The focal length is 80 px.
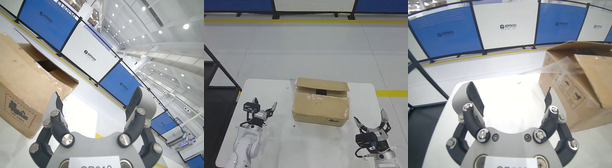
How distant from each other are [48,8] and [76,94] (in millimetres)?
2303

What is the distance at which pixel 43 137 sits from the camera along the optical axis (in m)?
0.073

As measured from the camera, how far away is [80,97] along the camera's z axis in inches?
62.06

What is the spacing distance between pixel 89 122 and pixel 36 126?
12.27 inches

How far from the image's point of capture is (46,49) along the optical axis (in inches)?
77.95

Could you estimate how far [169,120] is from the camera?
3066 millimetres

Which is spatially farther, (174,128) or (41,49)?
(174,128)

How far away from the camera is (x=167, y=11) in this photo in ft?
10.833

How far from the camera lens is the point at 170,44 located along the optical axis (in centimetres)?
462.9

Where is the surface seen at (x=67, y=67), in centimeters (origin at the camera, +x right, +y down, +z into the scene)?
(-87.6, -46.0, 205.7)

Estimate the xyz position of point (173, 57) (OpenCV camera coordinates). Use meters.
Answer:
(4.721, -1.781, 4.534)

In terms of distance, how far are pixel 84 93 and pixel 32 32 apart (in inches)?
93.21

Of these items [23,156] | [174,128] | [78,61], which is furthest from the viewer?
[174,128]

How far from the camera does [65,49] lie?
7.196 ft

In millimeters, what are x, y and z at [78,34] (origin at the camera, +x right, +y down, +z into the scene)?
(-576, -1377, 2007)

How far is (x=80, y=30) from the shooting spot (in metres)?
1.968

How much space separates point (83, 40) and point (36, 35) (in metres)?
1.342

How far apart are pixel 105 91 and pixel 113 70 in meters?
0.786

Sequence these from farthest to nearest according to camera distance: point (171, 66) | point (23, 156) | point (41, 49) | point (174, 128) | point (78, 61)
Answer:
point (171, 66) → point (174, 128) → point (78, 61) → point (41, 49) → point (23, 156)

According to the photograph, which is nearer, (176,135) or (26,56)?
(26,56)

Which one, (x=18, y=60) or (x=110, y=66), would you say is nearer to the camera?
(x=18, y=60)

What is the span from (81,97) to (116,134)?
5.295 ft

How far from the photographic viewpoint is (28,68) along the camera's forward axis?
9.34 inches
